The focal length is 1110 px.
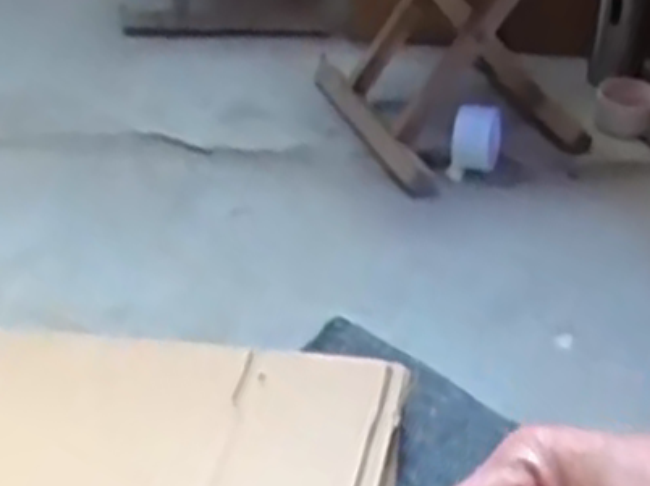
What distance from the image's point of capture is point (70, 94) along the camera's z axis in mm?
1568

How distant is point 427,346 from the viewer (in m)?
1.102

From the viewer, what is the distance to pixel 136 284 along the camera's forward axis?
4.004 feet

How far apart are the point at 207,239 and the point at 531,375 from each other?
1.341 feet

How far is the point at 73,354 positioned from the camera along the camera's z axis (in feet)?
3.287

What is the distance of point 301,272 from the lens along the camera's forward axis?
120.8cm

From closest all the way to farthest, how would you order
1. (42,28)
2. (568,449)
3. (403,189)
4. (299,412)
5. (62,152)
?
(568,449) < (299,412) < (403,189) < (62,152) < (42,28)

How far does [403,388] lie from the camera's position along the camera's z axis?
38.34 inches

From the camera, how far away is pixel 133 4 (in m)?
1.770

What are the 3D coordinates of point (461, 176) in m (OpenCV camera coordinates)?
(0.171, -0.083, 1.376)

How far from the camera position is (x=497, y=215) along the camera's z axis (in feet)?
4.270

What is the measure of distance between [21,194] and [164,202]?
0.170m

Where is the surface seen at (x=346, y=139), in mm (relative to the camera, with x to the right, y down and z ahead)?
(29, -134, 1434)

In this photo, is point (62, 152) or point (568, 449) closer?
point (568, 449)

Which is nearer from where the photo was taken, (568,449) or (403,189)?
(568,449)

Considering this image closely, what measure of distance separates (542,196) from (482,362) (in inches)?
13.38

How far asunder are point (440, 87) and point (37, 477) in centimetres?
82.0

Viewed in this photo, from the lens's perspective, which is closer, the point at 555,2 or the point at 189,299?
the point at 189,299

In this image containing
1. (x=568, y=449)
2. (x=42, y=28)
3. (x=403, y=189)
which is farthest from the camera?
(x=42, y=28)

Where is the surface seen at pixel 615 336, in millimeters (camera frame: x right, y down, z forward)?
(297, 97, 1120)

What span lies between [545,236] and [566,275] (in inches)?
3.10

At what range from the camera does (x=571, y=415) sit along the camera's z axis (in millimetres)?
1040

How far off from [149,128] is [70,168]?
137 millimetres
